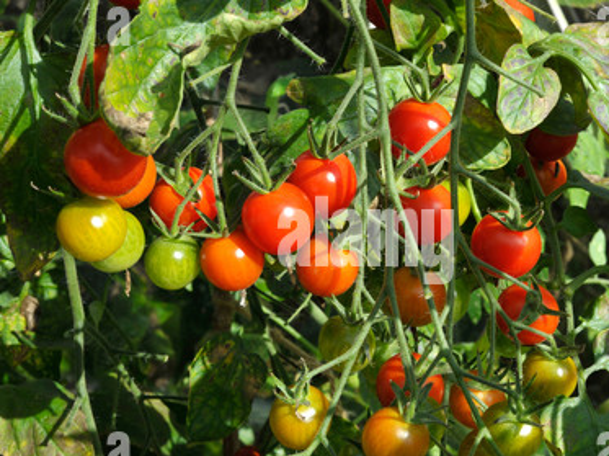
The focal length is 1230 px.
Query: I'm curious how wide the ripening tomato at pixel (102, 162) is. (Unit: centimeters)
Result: approximately 3.0 cm
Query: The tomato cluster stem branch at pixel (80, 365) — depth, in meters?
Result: approximately 0.544 m
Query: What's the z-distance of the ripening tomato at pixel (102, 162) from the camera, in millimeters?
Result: approximately 456 mm
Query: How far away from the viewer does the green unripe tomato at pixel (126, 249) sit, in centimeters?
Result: approximately 50.4 cm
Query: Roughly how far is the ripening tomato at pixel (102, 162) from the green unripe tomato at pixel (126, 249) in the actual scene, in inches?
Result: approximately 2.3 in
